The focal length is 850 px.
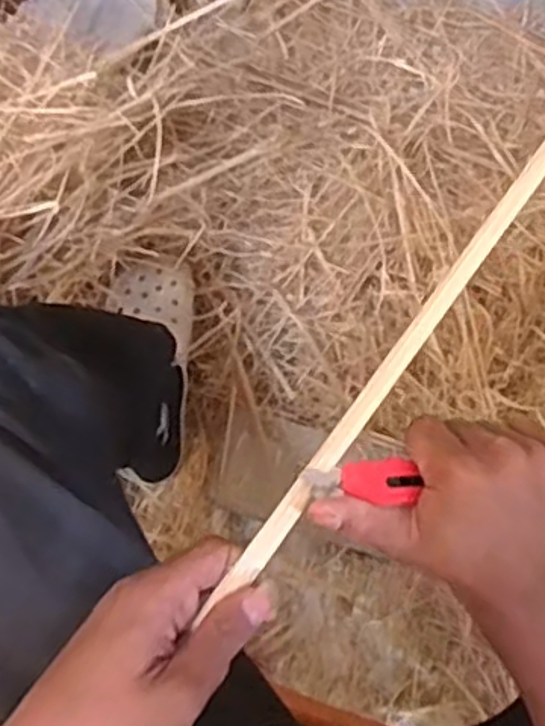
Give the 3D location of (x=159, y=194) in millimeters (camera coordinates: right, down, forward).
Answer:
(-114, -173, 888)

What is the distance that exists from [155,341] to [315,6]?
0.560 metres

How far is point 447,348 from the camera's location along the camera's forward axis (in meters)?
0.898

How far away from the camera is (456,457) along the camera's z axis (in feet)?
1.320

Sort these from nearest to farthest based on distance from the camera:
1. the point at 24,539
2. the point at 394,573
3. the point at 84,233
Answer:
1. the point at 24,539
2. the point at 84,233
3. the point at 394,573

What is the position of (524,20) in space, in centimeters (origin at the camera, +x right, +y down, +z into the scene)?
(30.3, -41.0, 100.1)

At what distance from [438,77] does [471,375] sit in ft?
1.245

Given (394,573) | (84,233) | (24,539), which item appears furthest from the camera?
(394,573)

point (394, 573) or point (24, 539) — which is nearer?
point (24, 539)

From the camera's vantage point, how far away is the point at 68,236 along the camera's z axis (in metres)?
0.804

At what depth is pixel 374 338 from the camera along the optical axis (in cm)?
92.6

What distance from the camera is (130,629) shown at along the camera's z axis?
35.8 centimetres

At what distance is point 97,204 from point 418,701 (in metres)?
0.579

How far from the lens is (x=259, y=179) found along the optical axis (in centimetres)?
100.5

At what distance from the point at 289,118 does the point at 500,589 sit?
0.724 metres

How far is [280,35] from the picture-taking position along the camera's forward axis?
1.125 metres

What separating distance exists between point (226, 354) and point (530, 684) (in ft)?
1.945

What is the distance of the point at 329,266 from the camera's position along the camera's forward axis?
95.3 centimetres

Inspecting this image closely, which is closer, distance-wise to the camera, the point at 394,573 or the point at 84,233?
the point at 84,233

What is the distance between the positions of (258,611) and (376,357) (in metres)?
0.569

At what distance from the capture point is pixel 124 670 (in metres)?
0.347

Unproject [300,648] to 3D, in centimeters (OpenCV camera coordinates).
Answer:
(3.0, 29.4, 86.7)
